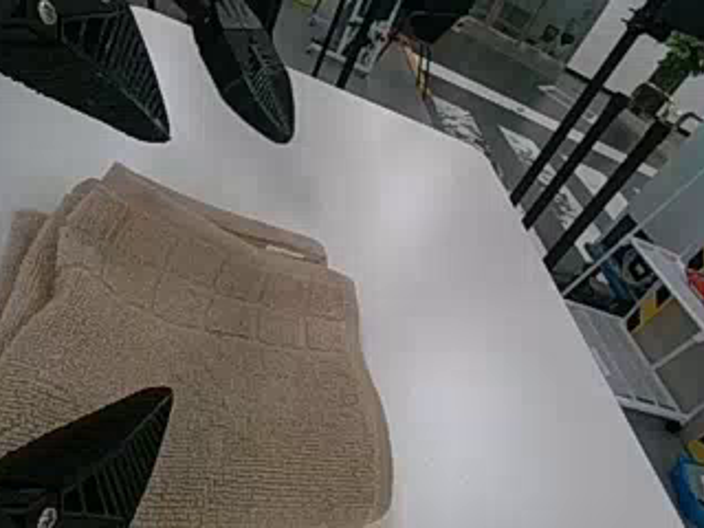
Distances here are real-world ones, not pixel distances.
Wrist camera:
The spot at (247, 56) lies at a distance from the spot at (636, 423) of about 80.8 inches.
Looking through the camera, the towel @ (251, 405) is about 9.4 inches away.
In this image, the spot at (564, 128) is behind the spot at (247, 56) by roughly 64.1 inches.
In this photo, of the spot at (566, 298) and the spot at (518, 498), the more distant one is the spot at (566, 298).
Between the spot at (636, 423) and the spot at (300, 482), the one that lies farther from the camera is the spot at (636, 423).
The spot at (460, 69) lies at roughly 227.5 inches from the camera.
